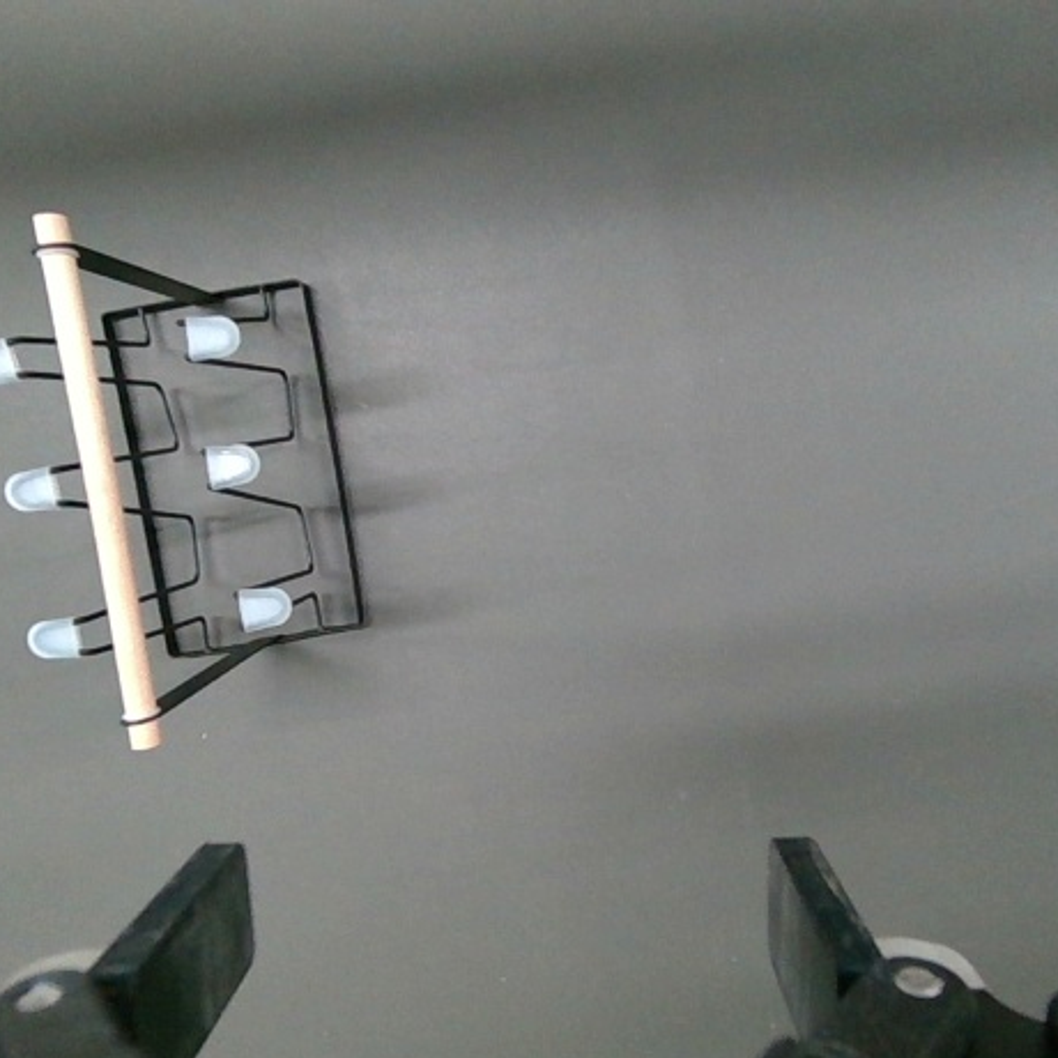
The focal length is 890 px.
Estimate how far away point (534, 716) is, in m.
0.595
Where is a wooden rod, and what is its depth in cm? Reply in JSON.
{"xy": [51, 228], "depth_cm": 38.3}
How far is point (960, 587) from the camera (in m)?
0.584
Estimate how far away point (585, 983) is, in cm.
61.5
